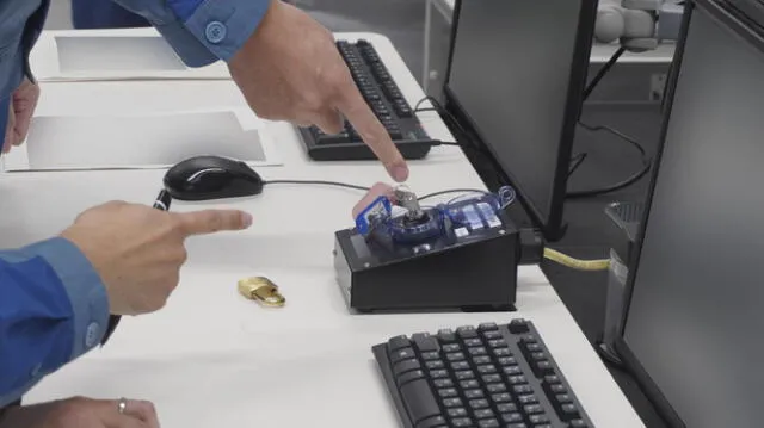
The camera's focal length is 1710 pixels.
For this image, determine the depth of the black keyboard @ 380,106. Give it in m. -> 2.11
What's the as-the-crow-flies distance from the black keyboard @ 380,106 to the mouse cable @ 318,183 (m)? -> 0.19
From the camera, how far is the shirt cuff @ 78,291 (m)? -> 1.46
